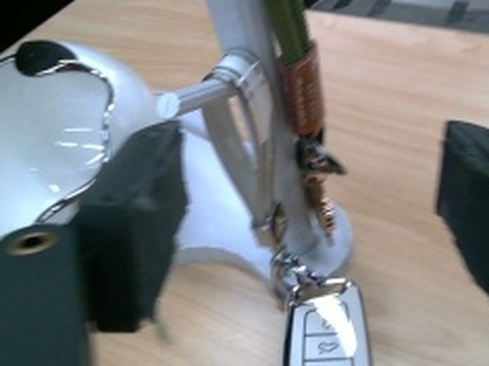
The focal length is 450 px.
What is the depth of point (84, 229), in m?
0.068
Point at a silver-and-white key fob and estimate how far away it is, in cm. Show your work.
Location: (327, 333)
Edges: (288, 328), (365, 328)
Span in the image = 365 - 288 = 77 px
Physical span: about 3.4 cm
Depth = focal length * physical span / span in the image = 450 * 3.4 / 77 = 19.9 cm
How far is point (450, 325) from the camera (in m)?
0.220
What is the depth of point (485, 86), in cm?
32.7
